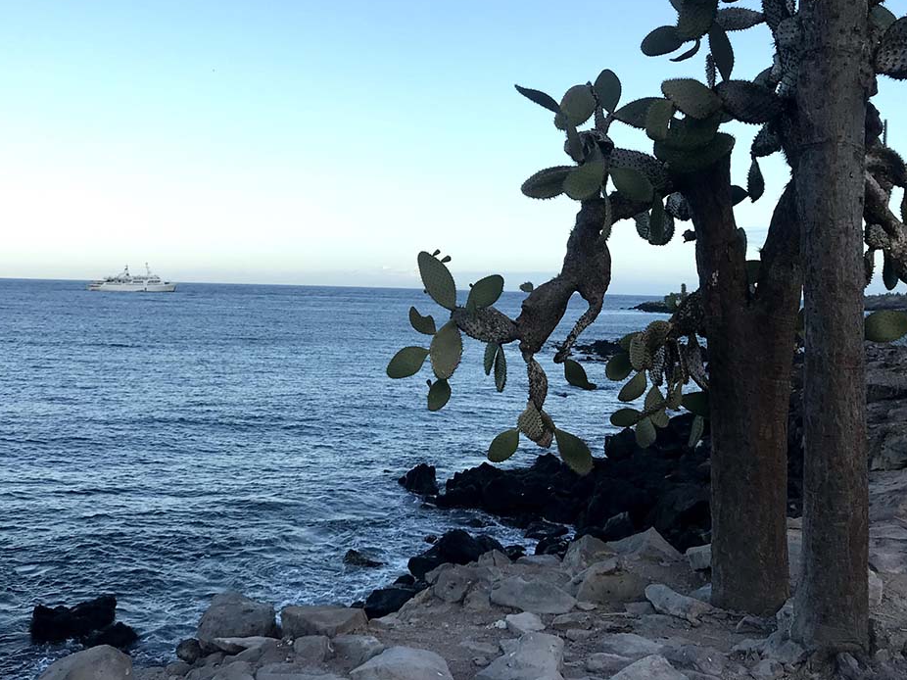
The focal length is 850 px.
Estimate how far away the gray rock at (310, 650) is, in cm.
668.0
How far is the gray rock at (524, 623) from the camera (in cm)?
652.3
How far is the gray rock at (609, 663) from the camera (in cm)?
550.8
